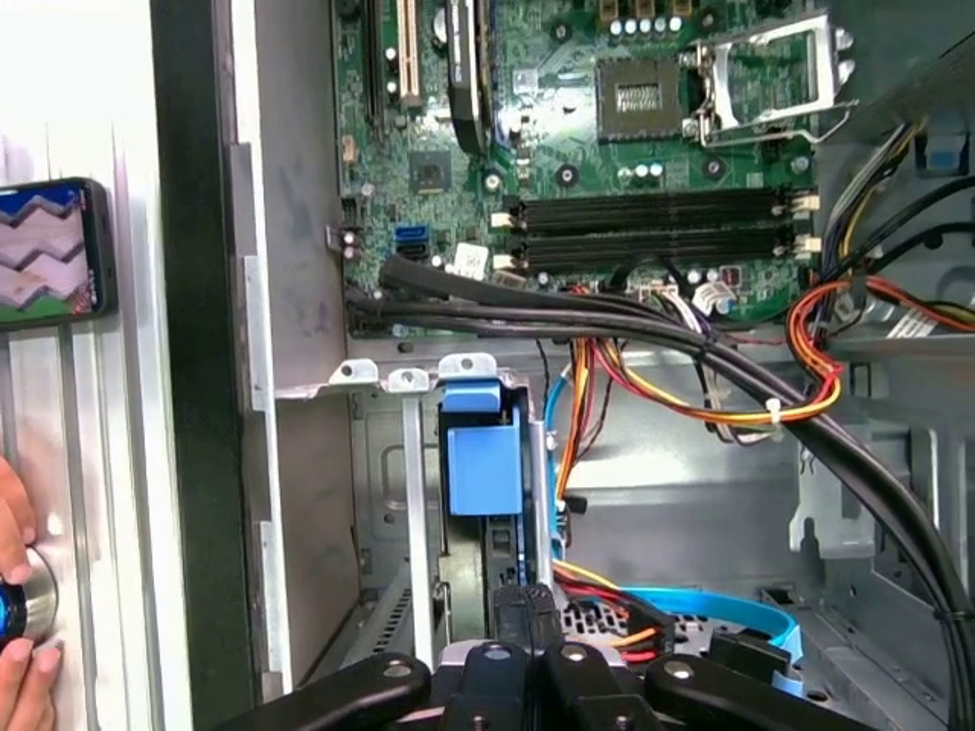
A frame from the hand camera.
### How wide does the small chip @ x=428, y=166 measure? Reply in plain English.
About 2.1 centimetres, judging by the image.

